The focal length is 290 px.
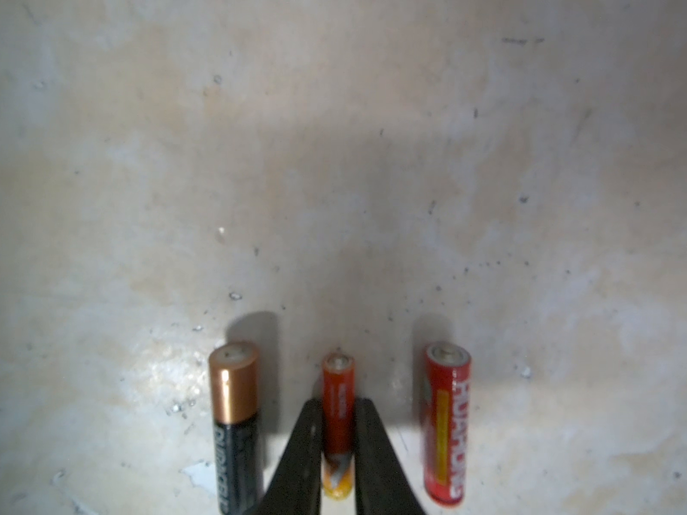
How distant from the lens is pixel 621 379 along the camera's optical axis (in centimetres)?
11.0

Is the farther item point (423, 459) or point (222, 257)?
point (423, 459)

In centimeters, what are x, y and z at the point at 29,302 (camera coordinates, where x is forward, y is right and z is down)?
(7.5, -8.8, 1.2)

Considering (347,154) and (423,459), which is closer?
(347,154)

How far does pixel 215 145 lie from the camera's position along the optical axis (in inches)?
2.94

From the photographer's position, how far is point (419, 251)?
0.293ft

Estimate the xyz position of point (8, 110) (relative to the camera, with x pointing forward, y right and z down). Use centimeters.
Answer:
(6.6, -8.4, -3.4)

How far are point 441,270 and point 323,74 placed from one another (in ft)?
0.204

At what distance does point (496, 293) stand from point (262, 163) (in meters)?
0.081

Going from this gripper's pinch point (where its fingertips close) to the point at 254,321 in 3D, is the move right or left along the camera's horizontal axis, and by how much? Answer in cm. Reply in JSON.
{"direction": "left", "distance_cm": 2.5}

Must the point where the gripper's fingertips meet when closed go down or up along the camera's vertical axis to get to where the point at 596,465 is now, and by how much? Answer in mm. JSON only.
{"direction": "down", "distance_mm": 24}

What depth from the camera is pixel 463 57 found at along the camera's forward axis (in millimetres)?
80

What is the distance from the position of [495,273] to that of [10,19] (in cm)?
14.2

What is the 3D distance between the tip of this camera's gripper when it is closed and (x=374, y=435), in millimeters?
22

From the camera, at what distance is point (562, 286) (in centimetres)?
9.9

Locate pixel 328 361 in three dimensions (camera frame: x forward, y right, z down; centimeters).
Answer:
(8.8, -0.5, 2.9)

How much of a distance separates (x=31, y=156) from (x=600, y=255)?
16.7 centimetres

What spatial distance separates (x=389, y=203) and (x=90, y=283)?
8.8 cm

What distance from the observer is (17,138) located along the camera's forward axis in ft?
0.220

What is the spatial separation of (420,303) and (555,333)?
1.91 inches

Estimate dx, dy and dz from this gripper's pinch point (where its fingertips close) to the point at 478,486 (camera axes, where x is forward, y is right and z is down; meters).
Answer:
(0.016, 0.051, 0.029)

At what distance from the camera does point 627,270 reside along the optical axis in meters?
0.101

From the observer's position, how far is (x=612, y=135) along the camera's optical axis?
91 mm

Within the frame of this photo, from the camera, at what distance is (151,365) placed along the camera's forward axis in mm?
84
